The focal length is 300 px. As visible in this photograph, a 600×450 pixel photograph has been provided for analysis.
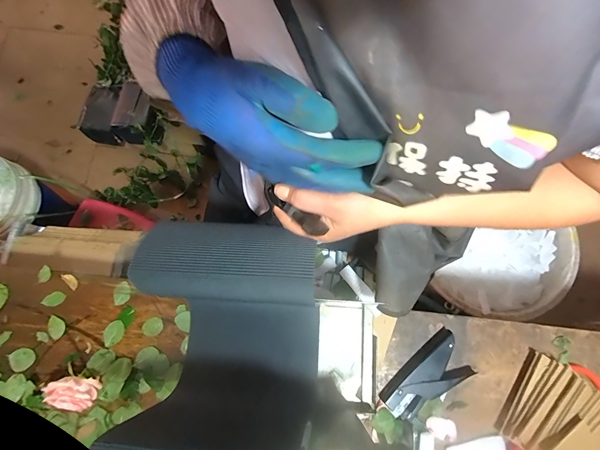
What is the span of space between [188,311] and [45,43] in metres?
1.84

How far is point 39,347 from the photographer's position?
48.4 centimetres

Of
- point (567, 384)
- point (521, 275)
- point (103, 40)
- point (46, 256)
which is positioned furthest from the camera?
point (103, 40)

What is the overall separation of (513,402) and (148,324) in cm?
59.7

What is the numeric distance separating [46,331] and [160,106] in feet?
2.89

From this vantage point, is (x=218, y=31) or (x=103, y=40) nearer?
(x=218, y=31)

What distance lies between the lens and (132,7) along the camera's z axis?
0.27m

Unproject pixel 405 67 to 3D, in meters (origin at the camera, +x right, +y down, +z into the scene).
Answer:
(0.064, -0.096, 0.186)

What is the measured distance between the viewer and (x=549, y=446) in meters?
0.42

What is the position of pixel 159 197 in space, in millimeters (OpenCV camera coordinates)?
(-639, -126, 1383)

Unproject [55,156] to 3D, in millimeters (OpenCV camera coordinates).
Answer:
(-1121, -315, 1390)

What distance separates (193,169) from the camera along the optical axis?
140.8 centimetres

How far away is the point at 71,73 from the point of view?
59.51 inches

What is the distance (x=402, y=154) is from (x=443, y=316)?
39.2 cm

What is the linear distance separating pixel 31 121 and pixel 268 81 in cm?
177.7

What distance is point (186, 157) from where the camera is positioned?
142.6 centimetres

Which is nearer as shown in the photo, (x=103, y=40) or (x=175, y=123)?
(x=175, y=123)

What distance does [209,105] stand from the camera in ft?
0.76

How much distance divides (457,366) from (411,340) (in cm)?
8.1

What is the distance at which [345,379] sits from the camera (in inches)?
18.42

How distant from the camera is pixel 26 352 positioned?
0.48 metres

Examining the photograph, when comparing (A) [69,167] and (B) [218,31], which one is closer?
(B) [218,31]

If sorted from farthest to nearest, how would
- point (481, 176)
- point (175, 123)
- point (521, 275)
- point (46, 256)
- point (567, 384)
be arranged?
point (175, 123) > point (521, 275) > point (46, 256) > point (567, 384) > point (481, 176)
